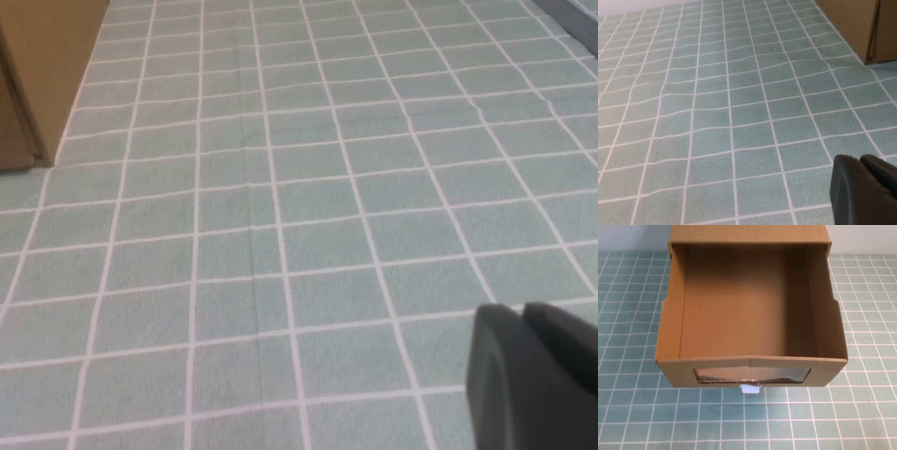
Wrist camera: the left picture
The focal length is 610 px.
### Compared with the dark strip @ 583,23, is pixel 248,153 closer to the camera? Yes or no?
Yes.

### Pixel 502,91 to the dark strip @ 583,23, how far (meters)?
~0.136 meters.

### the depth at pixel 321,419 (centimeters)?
~23.2 centimeters.

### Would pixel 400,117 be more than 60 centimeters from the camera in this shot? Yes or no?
No.

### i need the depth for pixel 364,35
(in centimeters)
~50.4 centimeters.

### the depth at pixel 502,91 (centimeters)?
~42.6 centimeters.

